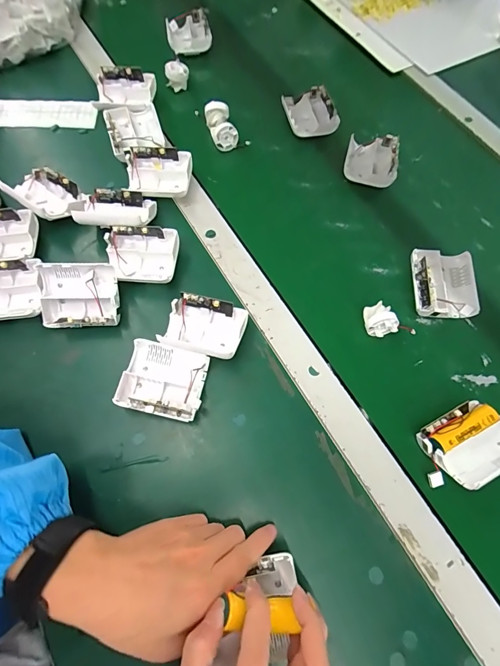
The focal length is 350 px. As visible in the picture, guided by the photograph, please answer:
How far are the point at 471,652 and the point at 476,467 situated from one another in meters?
0.15

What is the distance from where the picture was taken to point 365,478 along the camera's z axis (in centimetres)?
33.9

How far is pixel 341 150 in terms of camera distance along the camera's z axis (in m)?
0.50

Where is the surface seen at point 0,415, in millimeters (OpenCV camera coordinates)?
(-245, 81, 343)

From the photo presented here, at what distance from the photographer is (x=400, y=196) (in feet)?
1.60

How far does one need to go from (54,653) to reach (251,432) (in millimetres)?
239

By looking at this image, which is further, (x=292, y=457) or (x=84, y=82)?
(x=84, y=82)

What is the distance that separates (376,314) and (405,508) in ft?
0.64

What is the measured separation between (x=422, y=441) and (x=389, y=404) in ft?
0.17

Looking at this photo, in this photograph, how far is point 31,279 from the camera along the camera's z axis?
1.285 ft

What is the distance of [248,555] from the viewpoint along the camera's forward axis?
0.933 feet

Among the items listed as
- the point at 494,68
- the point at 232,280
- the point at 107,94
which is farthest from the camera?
the point at 494,68

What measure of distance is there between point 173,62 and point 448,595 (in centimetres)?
73.6

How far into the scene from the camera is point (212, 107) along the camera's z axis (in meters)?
0.49

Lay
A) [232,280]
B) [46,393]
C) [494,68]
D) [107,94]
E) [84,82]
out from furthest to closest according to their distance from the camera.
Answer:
[494,68], [84,82], [107,94], [232,280], [46,393]

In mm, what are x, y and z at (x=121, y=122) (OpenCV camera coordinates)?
(-178, -292, 485)

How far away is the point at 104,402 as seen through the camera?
1.196 feet

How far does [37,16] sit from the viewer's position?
0.53 metres

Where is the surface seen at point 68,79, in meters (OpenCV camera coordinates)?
(-0.294, -0.411, 0.565)

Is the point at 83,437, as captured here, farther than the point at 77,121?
No

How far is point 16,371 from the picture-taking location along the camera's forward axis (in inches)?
14.44

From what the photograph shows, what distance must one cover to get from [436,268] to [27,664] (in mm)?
525

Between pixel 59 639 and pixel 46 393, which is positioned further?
pixel 46 393
